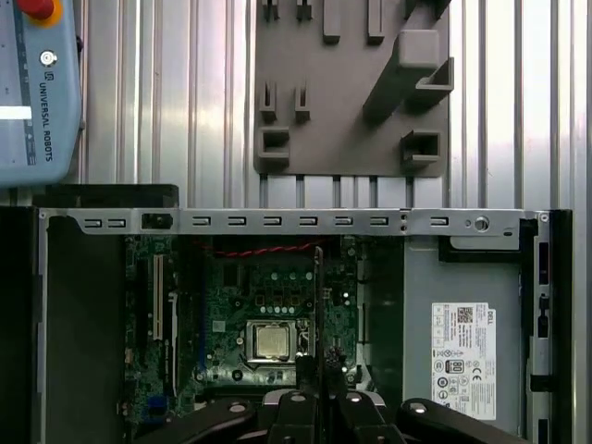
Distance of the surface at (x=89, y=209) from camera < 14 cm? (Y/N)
N.
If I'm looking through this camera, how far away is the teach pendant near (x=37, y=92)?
36.4 cm.
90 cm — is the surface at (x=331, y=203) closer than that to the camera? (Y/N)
Y.
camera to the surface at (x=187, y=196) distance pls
39.8 cm.
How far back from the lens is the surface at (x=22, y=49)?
36.5 cm.
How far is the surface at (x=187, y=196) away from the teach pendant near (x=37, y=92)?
17.8 cm.
